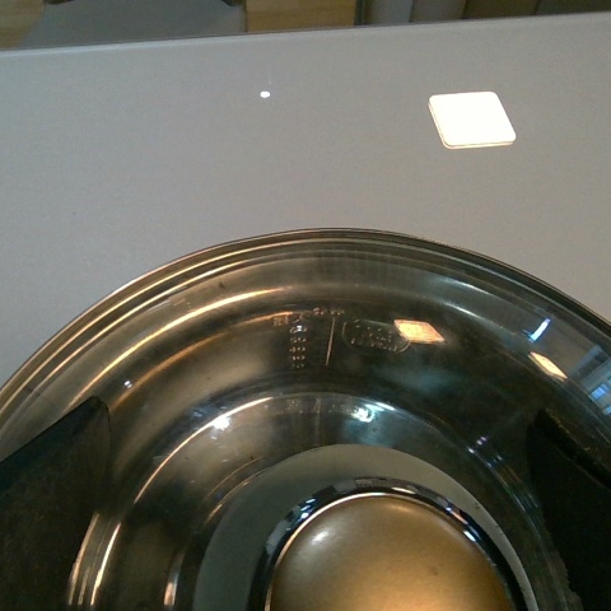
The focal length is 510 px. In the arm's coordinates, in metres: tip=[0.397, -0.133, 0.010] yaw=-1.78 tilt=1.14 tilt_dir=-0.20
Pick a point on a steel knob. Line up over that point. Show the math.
Steel knob: pixel (386, 560)
Where the gripper would land: (305, 470)
Gap right in the picture ≈ 0.010 m
Gap up in the picture ≈ -0.028 m
Picture right, in the arm's axes = (cos(yaw), sin(yaw)) = (cos(-1.78), sin(-1.78)) = (-0.208, -0.978)
Picture up, in the arm's axes = (-sin(yaw), cos(yaw)) = (0.978, -0.208)
Move = gap right * picture right + gap up * picture up = 0.010 * (-0.208, -0.978) + (-0.028) * (0.978, -0.208) = (-0.029, -0.004) m
Target = tip + move = (0.397, -0.133) + (-0.029, -0.004) = (0.368, -0.137) m
Distance to move = sqrt((-0.029)^2 + (-0.004)^2) = 0.029 m
Lined up to begin with (within 0.02 m)? 0.029 >= 0.02, so no
